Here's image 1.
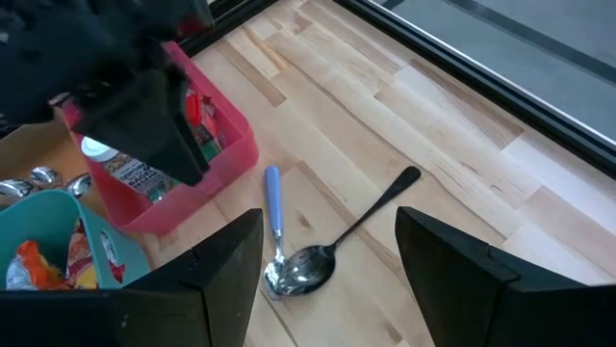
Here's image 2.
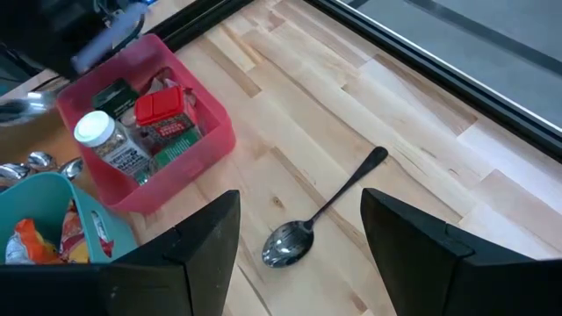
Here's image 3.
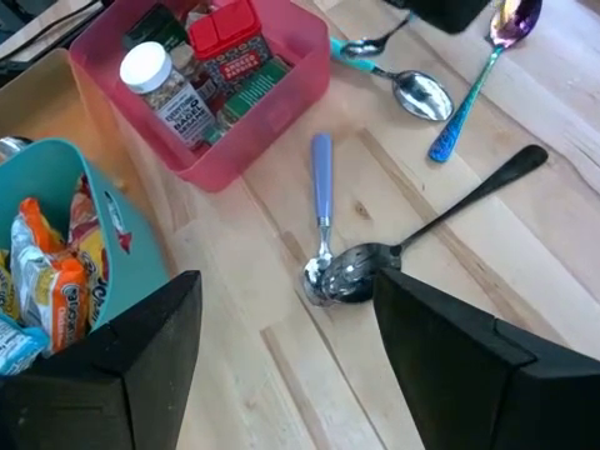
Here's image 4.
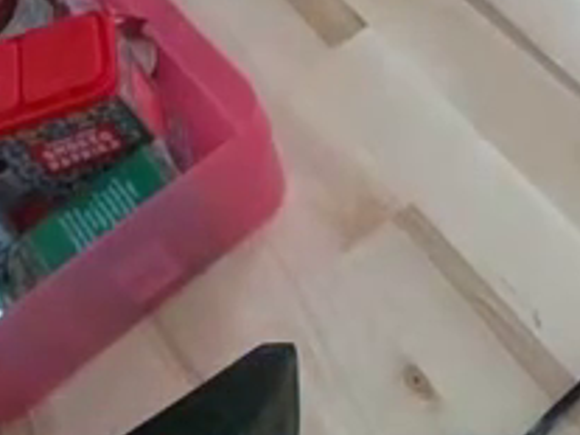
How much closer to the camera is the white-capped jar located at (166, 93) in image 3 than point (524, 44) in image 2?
109.8 cm
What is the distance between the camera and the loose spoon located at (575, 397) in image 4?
34.0 cm
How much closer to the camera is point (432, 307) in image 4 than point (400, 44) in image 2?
5.8 cm
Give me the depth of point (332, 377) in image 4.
37.8 cm
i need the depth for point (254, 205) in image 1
39.3 cm
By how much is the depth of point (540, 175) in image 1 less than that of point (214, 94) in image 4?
12.0 cm
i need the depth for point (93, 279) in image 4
37.6 cm
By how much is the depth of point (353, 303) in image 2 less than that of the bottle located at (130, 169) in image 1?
6.6 cm
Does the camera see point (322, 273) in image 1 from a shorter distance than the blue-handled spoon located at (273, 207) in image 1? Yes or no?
yes
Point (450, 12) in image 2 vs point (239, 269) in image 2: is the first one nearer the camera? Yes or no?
no
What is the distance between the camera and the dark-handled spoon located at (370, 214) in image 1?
35.8 cm
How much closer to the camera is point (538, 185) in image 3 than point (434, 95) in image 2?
6.3 cm
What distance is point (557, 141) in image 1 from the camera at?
35.3 cm
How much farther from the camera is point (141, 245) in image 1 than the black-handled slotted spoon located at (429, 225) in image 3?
5.4 cm
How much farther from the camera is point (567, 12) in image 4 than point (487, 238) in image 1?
10.5 cm
